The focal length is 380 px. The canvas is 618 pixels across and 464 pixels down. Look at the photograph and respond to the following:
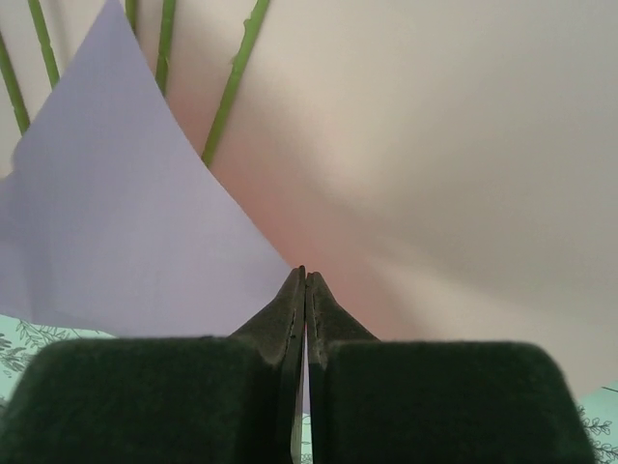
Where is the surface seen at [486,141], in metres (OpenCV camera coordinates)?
(0.077, -0.039, 0.165)

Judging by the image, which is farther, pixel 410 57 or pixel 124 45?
pixel 124 45

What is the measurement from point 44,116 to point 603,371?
311mm

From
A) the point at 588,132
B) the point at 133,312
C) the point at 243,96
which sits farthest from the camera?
the point at 133,312

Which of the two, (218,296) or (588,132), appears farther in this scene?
(218,296)

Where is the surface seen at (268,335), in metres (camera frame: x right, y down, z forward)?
(-0.009, 0.023, 0.083)

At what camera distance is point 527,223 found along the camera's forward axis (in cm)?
16.8

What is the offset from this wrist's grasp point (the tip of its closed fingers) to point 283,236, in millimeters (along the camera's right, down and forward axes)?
(-12, -16, 47)

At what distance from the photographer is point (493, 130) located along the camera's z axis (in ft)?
0.54

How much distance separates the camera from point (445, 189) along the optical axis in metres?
0.17

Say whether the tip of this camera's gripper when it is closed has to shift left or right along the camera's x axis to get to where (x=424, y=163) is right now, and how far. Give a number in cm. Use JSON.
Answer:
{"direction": "right", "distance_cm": 5.4}

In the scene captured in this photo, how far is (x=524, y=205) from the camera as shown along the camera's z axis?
0.547ft

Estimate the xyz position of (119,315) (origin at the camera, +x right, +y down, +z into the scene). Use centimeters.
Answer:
(-11.0, 4.9, 21.7)

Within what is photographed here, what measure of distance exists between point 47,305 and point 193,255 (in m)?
0.12

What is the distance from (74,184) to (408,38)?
0.19 m

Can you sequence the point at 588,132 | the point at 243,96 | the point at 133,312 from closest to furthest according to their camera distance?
the point at 588,132 → the point at 243,96 → the point at 133,312

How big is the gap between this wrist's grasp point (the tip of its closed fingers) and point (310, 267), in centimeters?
4.6

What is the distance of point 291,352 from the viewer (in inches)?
2.83

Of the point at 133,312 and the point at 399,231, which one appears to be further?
the point at 133,312

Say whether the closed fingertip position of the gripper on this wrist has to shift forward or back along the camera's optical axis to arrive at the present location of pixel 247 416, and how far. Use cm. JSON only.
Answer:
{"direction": "back", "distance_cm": 11.3}

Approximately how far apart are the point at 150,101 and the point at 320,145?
0.09 meters

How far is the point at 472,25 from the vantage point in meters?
0.16

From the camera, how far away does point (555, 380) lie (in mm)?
32

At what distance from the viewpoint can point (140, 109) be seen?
19.7 cm

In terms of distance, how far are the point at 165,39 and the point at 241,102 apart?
5.0 centimetres

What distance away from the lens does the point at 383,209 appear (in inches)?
7.14

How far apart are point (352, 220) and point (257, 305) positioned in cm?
6.6
